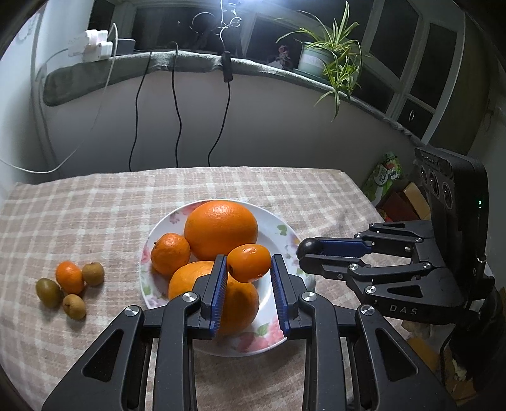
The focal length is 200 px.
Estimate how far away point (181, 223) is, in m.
0.21
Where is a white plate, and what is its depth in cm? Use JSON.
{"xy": [285, 234], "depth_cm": 23.3}
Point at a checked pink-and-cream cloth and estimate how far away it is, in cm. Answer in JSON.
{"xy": [95, 205], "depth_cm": 21.8}
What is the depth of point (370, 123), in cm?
53.1
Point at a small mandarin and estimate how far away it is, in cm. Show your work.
Location: (249, 263)
Opposite edges: (227, 263), (270, 263)
Size in the image = 270 − 227 = 43 px
True size ≈ 2.6 cm
Distance = focal length × true size ÷ size in the image = 200 × 2.6 ÷ 43 = 12.1 cm
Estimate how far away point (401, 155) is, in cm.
70.7
